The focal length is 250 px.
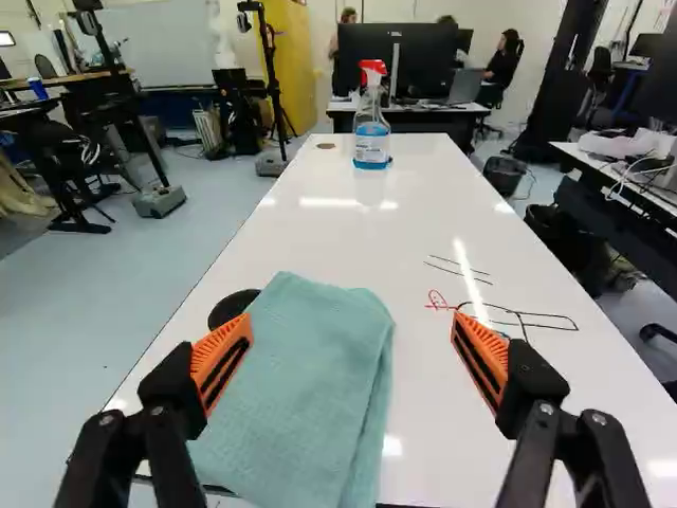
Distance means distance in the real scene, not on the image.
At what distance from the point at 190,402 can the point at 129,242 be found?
2329mm

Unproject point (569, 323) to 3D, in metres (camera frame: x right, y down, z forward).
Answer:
(0.294, 0.078, 0.331)

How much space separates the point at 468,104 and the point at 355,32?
52.02 inches

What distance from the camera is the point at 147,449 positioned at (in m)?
0.09

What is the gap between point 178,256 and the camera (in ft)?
5.58

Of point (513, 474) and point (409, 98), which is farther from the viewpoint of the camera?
point (409, 98)

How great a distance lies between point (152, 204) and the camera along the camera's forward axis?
2.04m

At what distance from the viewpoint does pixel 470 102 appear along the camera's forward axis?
2.37 m

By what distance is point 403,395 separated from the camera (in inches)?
10.31

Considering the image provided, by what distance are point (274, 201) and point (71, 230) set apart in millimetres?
2450

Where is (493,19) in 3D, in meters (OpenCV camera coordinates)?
(2.042, -3.458, 3.438)

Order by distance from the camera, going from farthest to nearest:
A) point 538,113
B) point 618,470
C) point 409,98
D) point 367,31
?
point 538,113
point 409,98
point 367,31
point 618,470

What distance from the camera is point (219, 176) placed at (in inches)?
111.68

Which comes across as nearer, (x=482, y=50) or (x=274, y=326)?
(x=274, y=326)

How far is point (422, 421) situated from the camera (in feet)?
0.79

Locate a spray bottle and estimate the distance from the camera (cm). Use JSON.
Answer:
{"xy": [370, 133], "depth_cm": 70.8}

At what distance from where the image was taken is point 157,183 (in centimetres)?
260.9

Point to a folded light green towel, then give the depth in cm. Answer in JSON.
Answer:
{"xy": [307, 392], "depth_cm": 24.4}

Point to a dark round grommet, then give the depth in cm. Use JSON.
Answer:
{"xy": [230, 308], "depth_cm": 32.8}

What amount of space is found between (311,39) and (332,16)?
1.426ft
